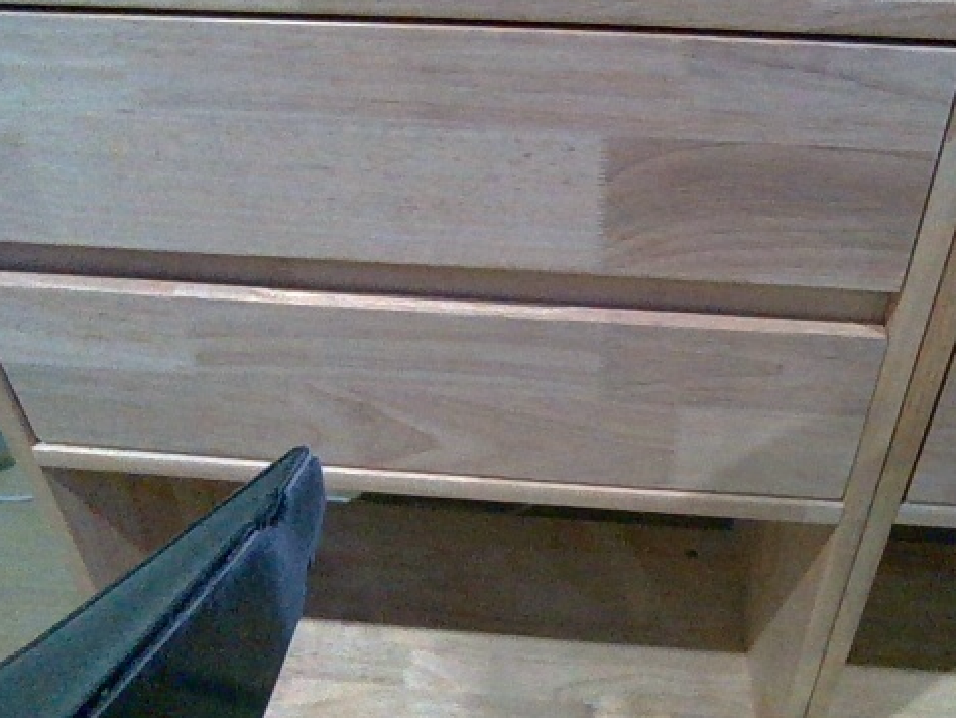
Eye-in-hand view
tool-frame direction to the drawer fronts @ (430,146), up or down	Down.
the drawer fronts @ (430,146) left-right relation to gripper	Left.
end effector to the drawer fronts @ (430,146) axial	0.31 meters.
